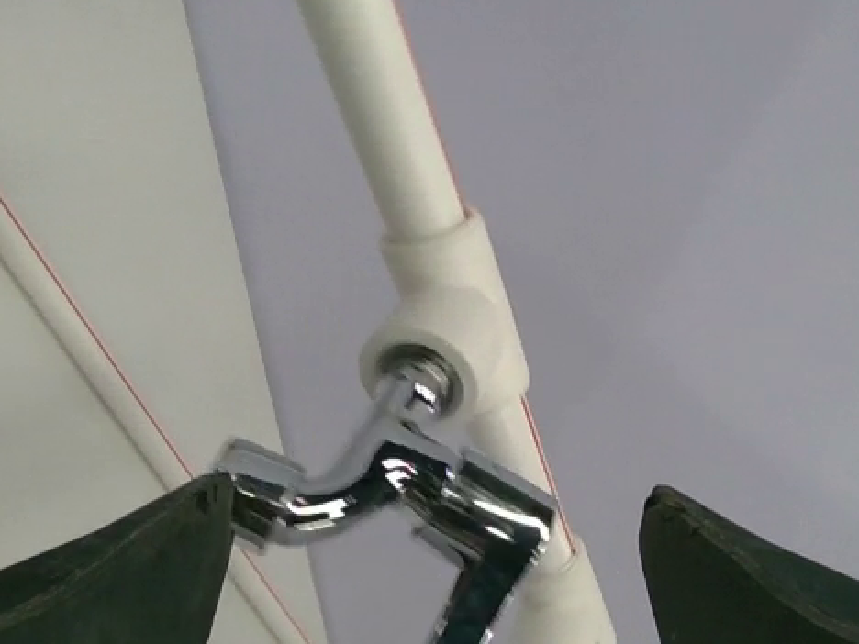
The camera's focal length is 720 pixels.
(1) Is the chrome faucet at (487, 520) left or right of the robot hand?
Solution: right
